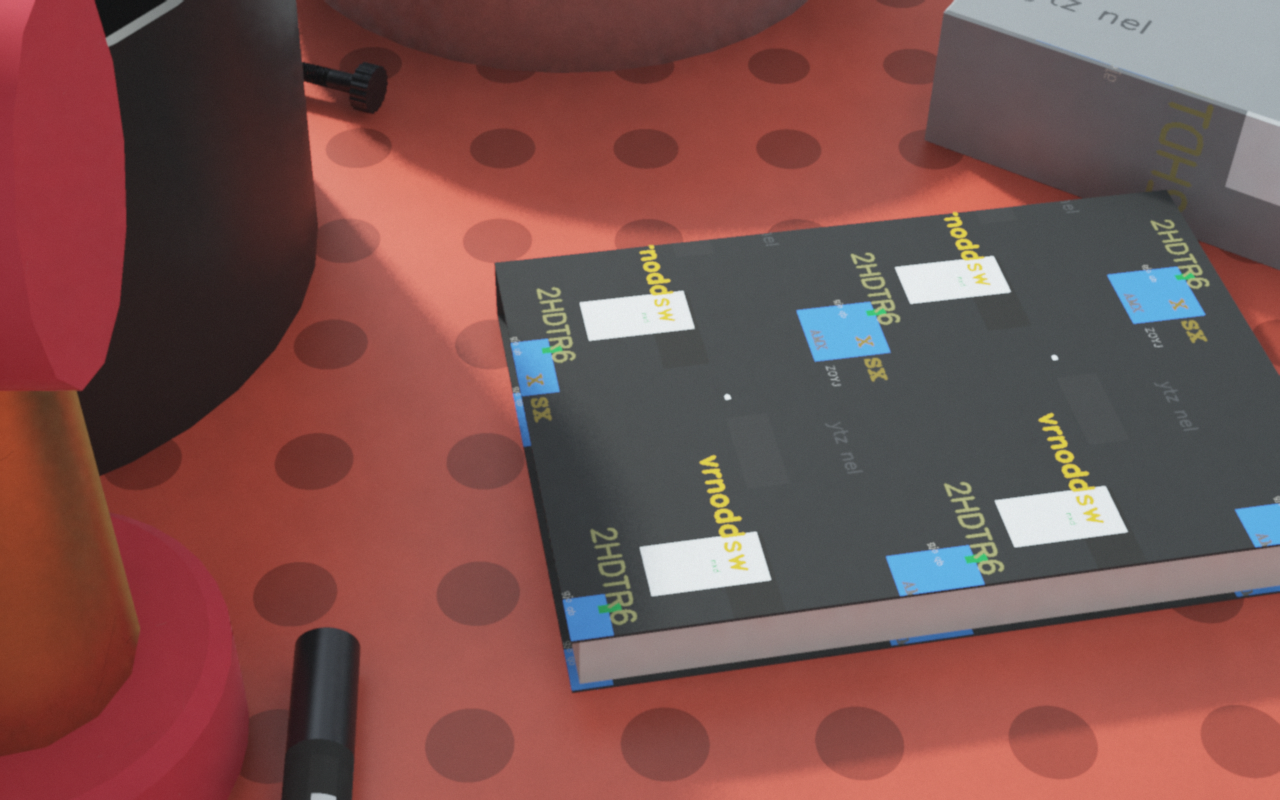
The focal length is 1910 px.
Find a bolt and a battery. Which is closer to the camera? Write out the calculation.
Bolt: at (356, 84), depth ≈ 55.8 cm
Battery: at (322, 716), depth ≈ 39.6 cm
Compare the depths: 39.6 < 55.8
Closer: battery
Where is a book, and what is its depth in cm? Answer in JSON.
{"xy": [888, 435], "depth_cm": 45.1}
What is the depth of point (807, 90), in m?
0.58
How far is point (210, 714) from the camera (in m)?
0.38
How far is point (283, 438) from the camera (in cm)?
47.2
